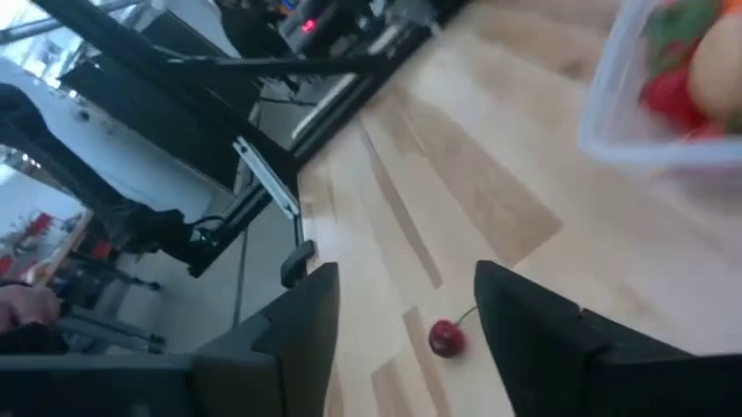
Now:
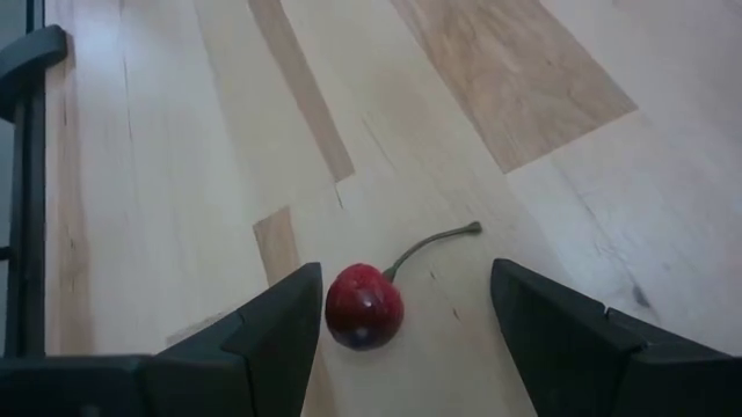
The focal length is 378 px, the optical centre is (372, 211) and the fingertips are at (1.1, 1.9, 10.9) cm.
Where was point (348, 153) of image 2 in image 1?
[440, 273]
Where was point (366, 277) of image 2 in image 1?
[445, 324]
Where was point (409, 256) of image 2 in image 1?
[466, 316]
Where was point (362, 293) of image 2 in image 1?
[442, 330]
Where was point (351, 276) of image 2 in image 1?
[439, 324]
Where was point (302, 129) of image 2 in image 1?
[419, 268]
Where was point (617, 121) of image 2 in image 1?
[556, 234]
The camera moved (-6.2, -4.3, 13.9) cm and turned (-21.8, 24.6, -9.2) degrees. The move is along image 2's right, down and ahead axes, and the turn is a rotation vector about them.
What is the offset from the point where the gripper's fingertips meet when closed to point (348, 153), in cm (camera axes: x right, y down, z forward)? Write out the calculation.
Match in image 1: (440, 273)
Lens distortion: small
Without the rotation = (440, 273) rotated by (21.8, -24.6, 9.2) degrees = (274, 122)
Parallax in x = 274 - 348 = -74 px
Pixels from centre = 274 - 372 = -98 px
Depth = (focal length * move right - pixels from centre * move ahead) / parallax = (378 * (-6.2) - (-98) * 13.9) / (-74) = (-2343.6 - (-1362.2)) / (-74) = -981.4 / (-74) = 13.3 cm
Right of the camera = (x - centre x) * depth / focal length = (348 - 372) * 13.3 / 378 = -0.8 cm
Down from the camera = (y - centre y) * depth / focal length = (153 - 211) * 13.3 / 378 = -2.0 cm
From the fingertips = (right, down, depth) - fingertips = (-0.8, -2.0, 13.3) - (1.1, 1.9, 10.9) = (-1.9, -3.9, 2.4) cm
Between the fingers? no
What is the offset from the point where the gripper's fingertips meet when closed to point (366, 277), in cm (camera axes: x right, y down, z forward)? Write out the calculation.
Match in image 1: (445, 324)
Lens distortion: small
Without the rotation = (445, 324) rotated by (21.8, -24.6, 9.2) degrees = (272, 173)
Parallax in y = 173 - 277 = -104 px
Pixels from centre = 173 - 211 = -38 px
Depth = (focal length * move down - pixels from centre * move ahead) / parallax = (378 * (-4.3) - (-38) * 13.9) / (-104) = (-1625.4 - (-528.2)) / (-104) = -1097.2 / (-104) = 10.6 cm
Right of the camera = (x - centre x) * depth / focal length = (366 - 372) * 10.6 / 378 = -0.2 cm
Down from the camera = (y - centre y) * depth / focal length = (277 - 211) * 10.6 / 378 = 1.9 cm
From the fingertips = (right, down, depth) - fingertips = (-0.2, 1.9, 10.6) - (1.1, 1.9, 10.9) = (-1.3, 0.0, -0.3) cm
Between the fingers? yes
